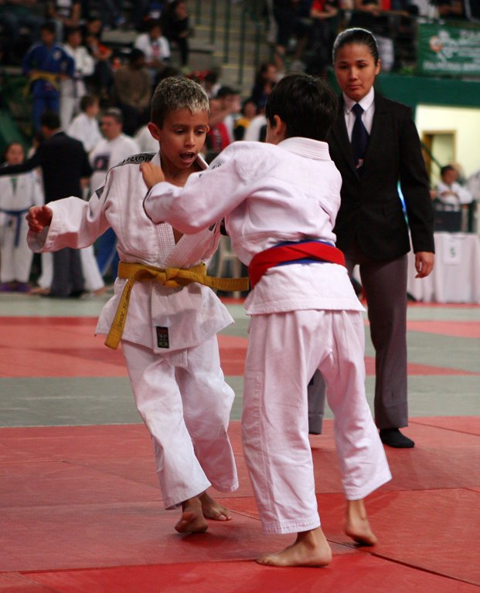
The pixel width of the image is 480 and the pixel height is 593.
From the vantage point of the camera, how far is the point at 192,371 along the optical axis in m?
3.70

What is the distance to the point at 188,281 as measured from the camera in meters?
3.71

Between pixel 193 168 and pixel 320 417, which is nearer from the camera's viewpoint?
pixel 193 168

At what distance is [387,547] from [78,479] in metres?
1.42

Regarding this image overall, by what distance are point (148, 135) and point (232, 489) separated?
34.3 feet

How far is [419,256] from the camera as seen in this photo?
5.18 m

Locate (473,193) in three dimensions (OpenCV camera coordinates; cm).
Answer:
(401, -177, 1883)

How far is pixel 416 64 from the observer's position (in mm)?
19875

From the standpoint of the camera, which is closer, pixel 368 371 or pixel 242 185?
pixel 242 185

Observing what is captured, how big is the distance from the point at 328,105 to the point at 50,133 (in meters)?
10.0

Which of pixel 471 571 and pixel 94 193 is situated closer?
pixel 471 571

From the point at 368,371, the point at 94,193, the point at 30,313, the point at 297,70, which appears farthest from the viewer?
the point at 297,70

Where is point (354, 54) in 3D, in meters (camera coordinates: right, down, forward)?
(0.54, -1.14, 5.14)

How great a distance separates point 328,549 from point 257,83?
1543 cm

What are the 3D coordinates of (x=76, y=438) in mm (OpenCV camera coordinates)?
(-767, 668, 5129)

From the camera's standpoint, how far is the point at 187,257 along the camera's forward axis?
368cm

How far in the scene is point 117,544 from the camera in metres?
3.38

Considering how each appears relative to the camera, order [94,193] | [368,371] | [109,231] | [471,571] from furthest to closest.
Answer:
[109,231]
[368,371]
[94,193]
[471,571]

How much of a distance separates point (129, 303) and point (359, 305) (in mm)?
793

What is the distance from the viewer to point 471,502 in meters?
4.03

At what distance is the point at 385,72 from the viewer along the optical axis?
65.2 ft

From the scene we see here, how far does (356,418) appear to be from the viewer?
3.38 meters

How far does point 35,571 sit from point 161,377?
0.83 m
